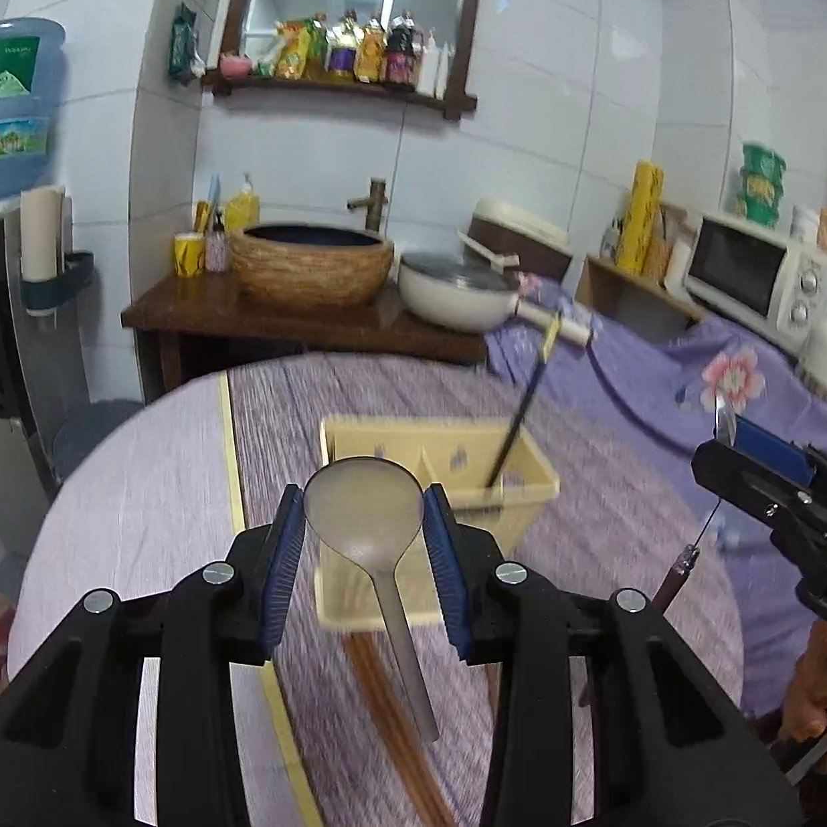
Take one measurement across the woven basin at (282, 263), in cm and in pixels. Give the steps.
Physical size ≈ 34.2 cm
Edge pixels: (233, 265), (390, 265)
Apparent size = 390 − 233 = 157 px
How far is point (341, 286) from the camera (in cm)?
82.1
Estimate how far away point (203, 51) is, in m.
0.788
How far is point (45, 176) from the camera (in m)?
0.608
